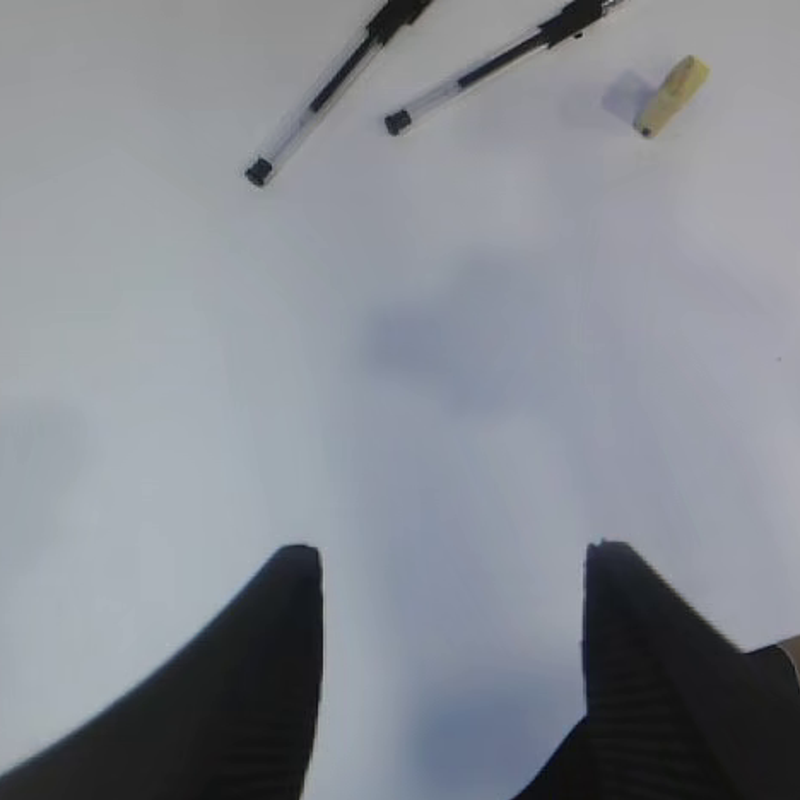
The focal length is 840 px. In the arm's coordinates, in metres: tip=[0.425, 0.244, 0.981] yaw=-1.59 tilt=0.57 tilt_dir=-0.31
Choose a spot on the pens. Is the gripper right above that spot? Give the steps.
Pens: at (488, 70)
Going straight down, the gripper lands at: (346, 558)
Error right in the image ≈ 0.054 m
Error up in the image ≈ 0.209 m
Image right, in the arm's axes = (cos(yaw), sin(yaw)) = (cos(-1.59), sin(-1.59)) = (-0.019, -1.000)
Image up, in the arm's axes = (-sin(yaw), cos(yaw)) = (1.000, -0.019)
Move = error right × image right + error up × image up = 0.054 × (-0.019, -1.000) + 0.209 × (1.000, -0.019) = (0.208, -0.058) m
New position = tip + move = (0.425, 0.244) + (0.208, -0.058) = (0.633, 0.186) m
Length of the move = √(0.208² + (-0.058)²) = 0.216 m
Lined up (within 0.02 m)? 0.216 ≥ 0.02, so no
